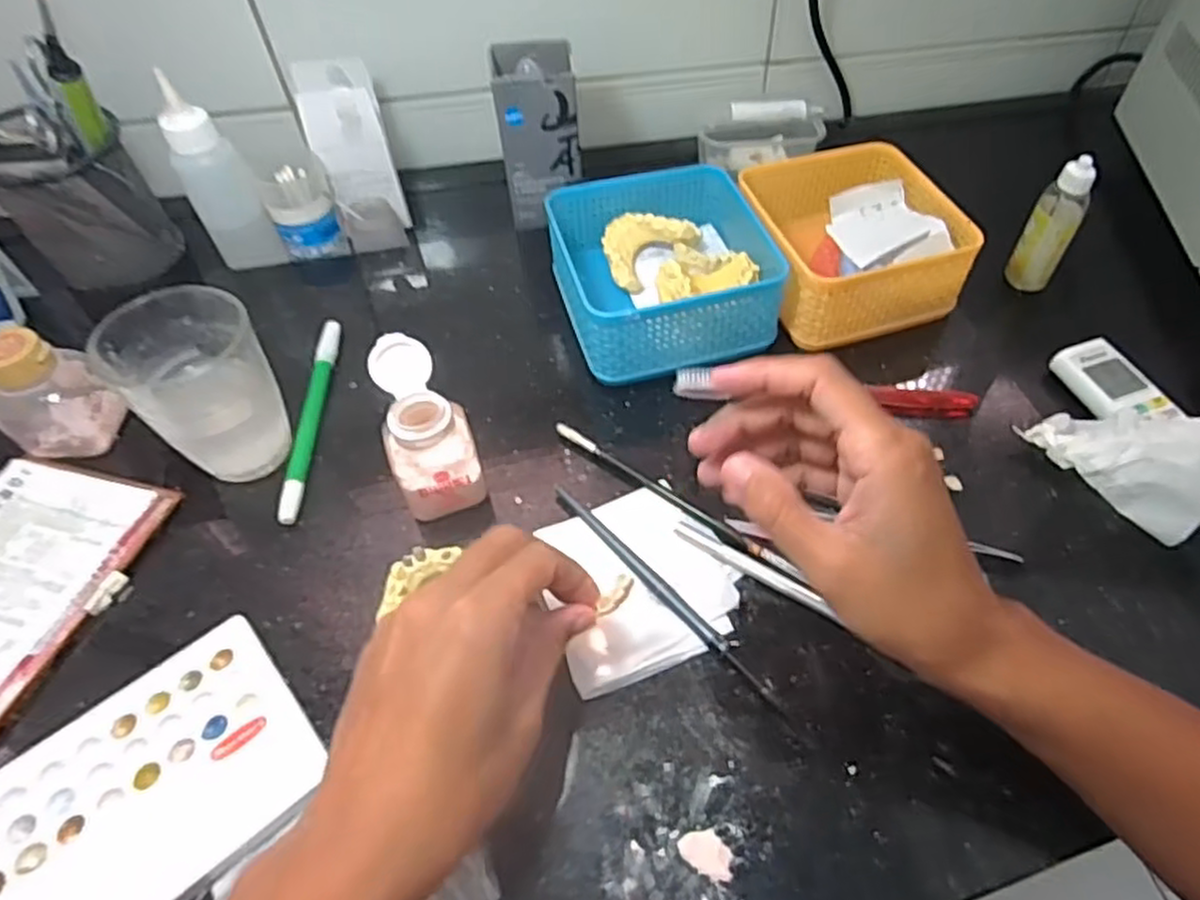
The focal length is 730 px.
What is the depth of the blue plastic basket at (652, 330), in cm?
49.4
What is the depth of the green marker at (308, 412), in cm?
43.7
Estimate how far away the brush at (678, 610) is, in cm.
36.8
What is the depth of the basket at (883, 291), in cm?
52.0
